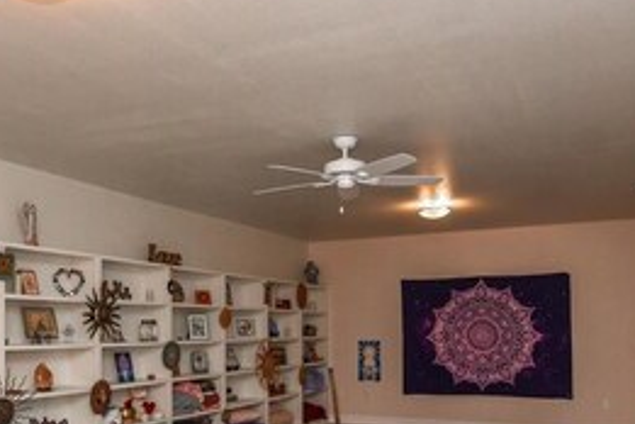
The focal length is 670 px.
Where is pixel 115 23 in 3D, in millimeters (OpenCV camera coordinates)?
(-848, -755, 2897)

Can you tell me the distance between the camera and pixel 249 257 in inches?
316

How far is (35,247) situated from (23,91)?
152 centimetres

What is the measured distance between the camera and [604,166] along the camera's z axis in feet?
17.8

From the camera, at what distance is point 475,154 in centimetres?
501

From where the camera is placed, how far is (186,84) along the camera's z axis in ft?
11.7

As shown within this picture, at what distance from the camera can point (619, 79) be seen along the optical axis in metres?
3.63

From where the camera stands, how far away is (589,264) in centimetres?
799

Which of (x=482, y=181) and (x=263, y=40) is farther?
(x=482, y=181)

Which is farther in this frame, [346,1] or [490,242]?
[490,242]

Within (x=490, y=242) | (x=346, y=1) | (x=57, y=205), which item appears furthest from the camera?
(x=490, y=242)

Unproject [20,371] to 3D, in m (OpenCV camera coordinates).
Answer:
(-2.28, 1.23, 4.84)

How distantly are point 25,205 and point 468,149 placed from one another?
3.29 metres

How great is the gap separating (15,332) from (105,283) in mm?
837

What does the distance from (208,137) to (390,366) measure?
5306 millimetres

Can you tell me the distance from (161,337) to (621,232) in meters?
5.35

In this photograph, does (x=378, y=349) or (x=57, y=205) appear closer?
(x=57, y=205)

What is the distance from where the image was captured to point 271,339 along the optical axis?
796 cm

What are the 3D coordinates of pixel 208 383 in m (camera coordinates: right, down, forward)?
(-1.16, 1.82, 6.74)

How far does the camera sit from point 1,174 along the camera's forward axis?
4.96 metres

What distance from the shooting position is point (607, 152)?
501 cm

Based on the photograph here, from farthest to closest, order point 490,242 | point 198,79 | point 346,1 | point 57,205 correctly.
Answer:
point 490,242 > point 57,205 > point 198,79 > point 346,1

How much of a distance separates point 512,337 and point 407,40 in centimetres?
584
